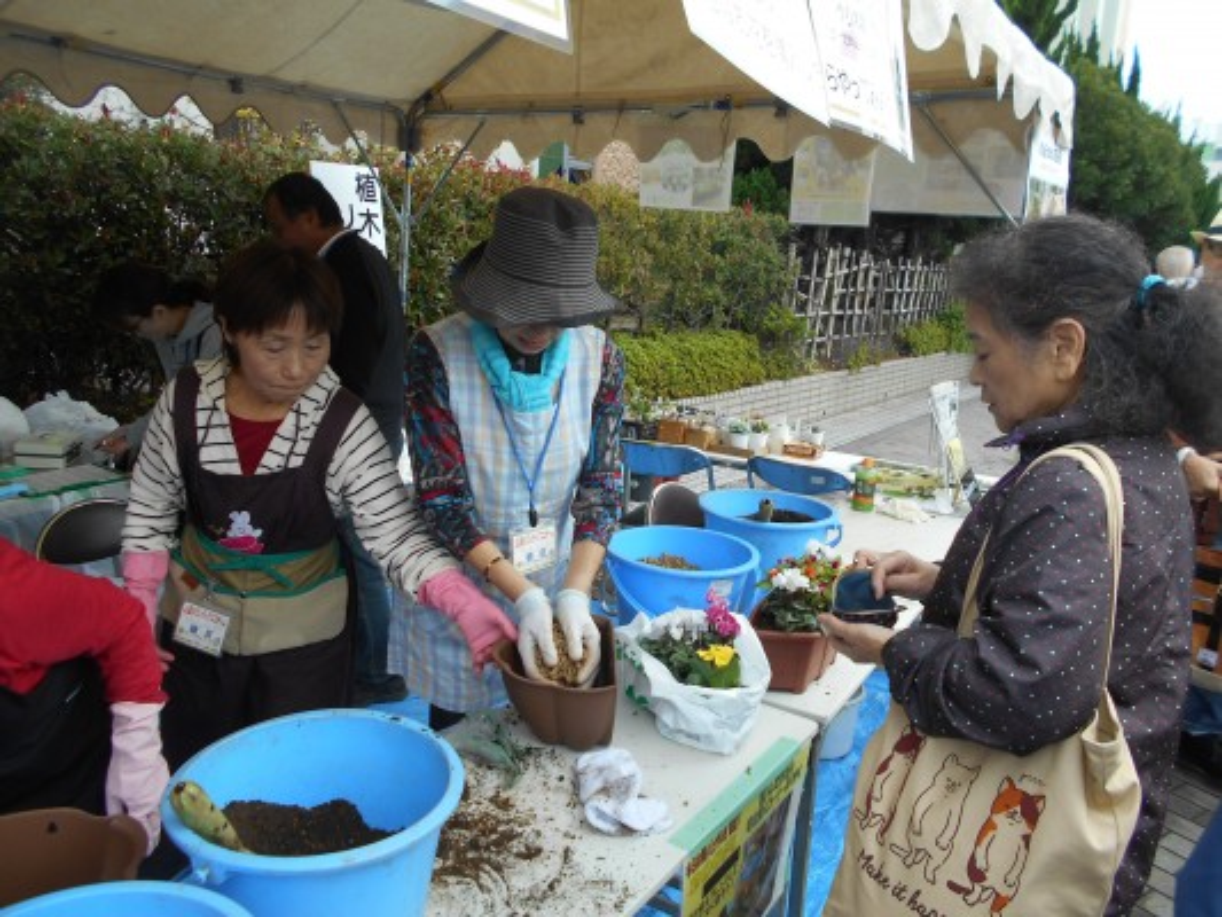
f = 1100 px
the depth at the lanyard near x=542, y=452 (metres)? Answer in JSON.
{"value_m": 2.1}

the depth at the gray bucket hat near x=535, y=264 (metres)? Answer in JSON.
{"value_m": 2.0}

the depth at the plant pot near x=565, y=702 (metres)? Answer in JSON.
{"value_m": 1.9}

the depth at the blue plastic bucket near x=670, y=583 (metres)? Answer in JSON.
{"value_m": 2.3}

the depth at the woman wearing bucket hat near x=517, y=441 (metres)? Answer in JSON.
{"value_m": 2.1}

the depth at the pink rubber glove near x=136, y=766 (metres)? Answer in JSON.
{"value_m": 1.7}

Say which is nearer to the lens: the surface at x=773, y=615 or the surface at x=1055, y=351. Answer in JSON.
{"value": "surface at x=1055, y=351"}

